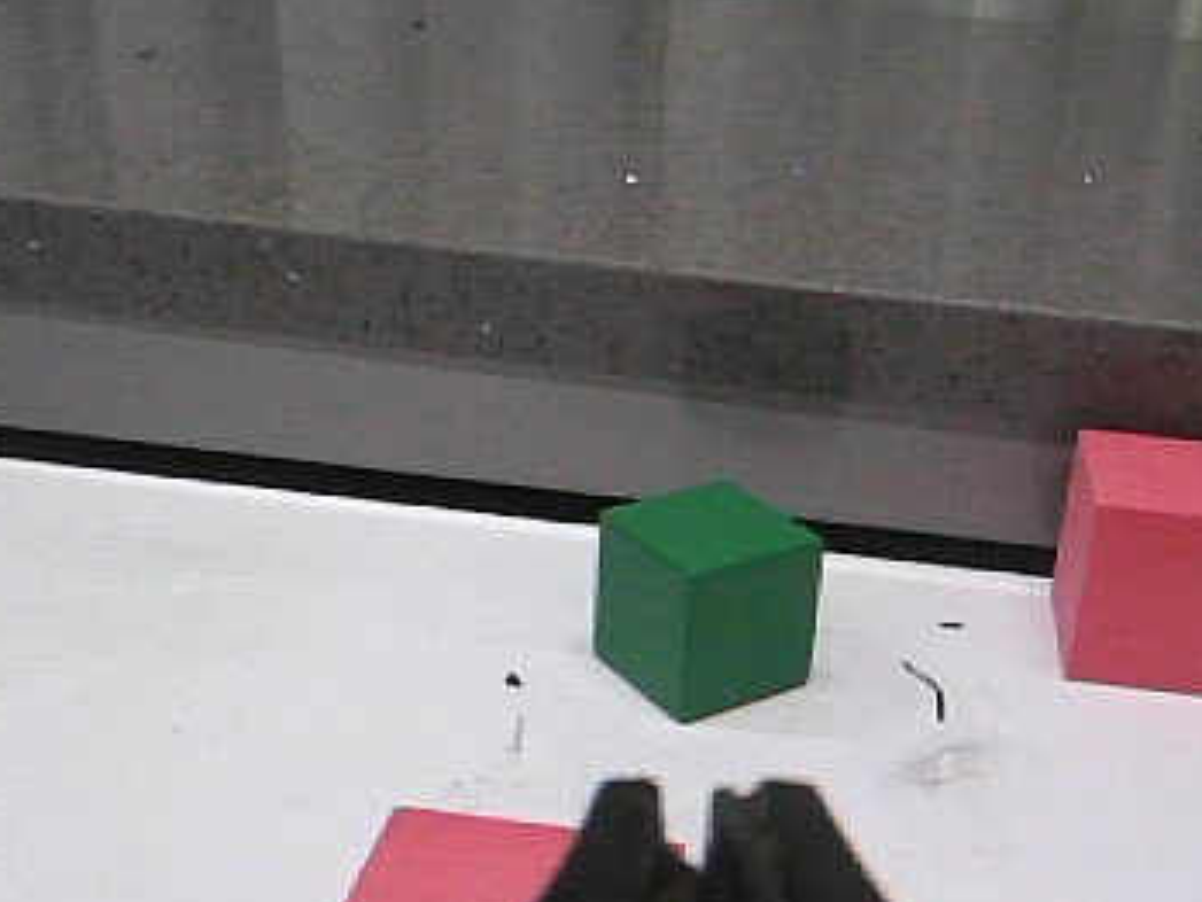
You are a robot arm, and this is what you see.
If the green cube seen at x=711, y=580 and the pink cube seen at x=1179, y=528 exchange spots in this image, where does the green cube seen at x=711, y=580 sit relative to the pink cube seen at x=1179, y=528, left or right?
right

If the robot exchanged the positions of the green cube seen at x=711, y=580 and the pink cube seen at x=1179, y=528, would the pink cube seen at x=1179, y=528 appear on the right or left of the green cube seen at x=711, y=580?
left

